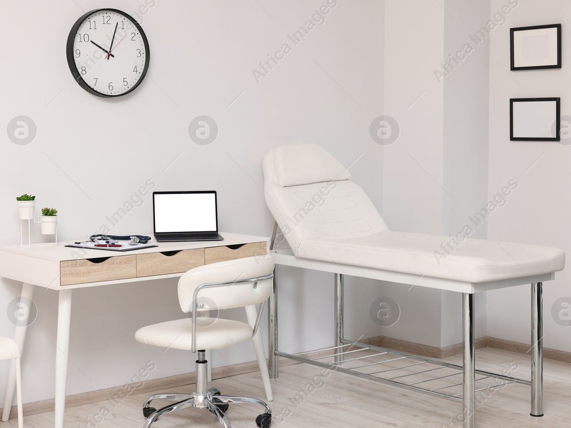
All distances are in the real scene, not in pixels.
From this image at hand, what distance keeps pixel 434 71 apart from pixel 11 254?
8.25 ft

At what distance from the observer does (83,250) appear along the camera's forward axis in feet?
9.14

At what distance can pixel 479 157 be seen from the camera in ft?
13.7

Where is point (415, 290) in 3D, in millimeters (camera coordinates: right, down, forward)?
(791, 469, 4169)

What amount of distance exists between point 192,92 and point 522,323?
7.77 ft

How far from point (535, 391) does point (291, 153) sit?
1.66 metres

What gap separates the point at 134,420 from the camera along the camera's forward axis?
9.83 ft

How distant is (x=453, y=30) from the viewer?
3.99 metres

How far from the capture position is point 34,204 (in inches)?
117

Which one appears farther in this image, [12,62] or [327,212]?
[327,212]

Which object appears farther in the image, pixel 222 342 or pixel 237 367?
pixel 237 367

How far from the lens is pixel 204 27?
354cm

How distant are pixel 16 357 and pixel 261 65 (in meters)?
2.03

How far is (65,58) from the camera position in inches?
123

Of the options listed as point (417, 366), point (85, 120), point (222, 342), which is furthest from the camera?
point (417, 366)

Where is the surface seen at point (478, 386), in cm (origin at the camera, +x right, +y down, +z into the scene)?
(97, 87, 342)

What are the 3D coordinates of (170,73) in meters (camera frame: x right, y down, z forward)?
(-0.57, -0.70, 3.44)

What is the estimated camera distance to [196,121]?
3.54 meters

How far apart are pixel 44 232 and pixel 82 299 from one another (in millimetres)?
409

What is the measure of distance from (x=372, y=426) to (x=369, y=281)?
152cm

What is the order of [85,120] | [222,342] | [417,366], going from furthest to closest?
[417,366]
[85,120]
[222,342]

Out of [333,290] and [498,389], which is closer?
[498,389]

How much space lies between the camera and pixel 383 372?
3477mm
